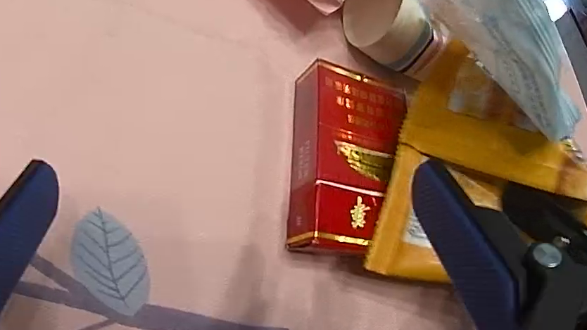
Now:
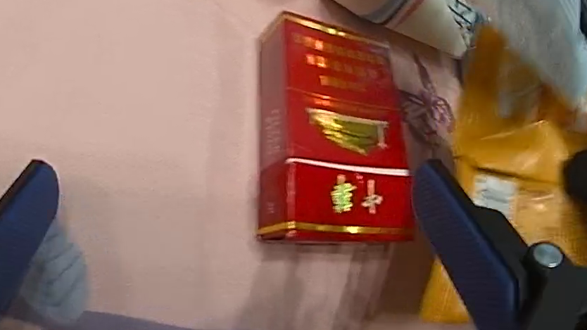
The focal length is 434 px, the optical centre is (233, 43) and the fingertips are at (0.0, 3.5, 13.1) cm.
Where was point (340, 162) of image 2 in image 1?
[359, 186]
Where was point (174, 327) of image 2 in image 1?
[218, 320]
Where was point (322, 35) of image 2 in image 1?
[349, 80]
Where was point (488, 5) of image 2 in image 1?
[487, 58]
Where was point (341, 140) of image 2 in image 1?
[361, 169]
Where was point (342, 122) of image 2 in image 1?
[362, 154]
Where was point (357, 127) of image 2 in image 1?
[375, 159]
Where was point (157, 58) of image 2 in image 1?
[210, 96]
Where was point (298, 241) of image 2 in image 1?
[321, 250]
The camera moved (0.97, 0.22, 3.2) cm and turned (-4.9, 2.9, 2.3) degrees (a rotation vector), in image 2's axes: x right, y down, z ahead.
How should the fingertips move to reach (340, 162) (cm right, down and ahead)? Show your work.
Same point in image 1: (359, 186)
Lens distortion: too large to triangulate
Depth ≈ 14.8 cm
Right of the camera ≈ 3.8 cm
Down from the camera ≈ 4.3 cm
Offset = (right, down, depth) − fingertips = (3.8, 4.3, 14.8) − (0.0, 3.5, 13.1) = (3.8, 0.8, 1.7) cm
Would the fingertips close on that exact spot? maybe
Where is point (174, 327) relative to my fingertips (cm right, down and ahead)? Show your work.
Same point in image 1: (218, 320)
Lens distortion: significant, but it mostly cancels in the depth
Without the rotation = (218, 320) rotated by (4.9, -2.9, -2.3) degrees = (207, 272)
Disparity in y = 272 − 327 = -55 px
Pixels from centre = 272 − 43 = 229 px
Depth = (focal length × move down − pixels from centre × move ahead) / disparity = (434 × 0.22 − 229 × 3.2) / (-55) = (95.48 − 732.8) / (-55) = -637.32 / (-55) = 11.6 cm
Right of the camera ≈ -1.9 cm
Down from the camera ≈ 9.1 cm
Offset = (right, down, depth) − fingertips = (-1.9, 9.1, 11.6) − (0.0, 3.5, 13.1) = (-1.9, 5.6, -1.5) cm
Would the fingertips close on that exact spot? no
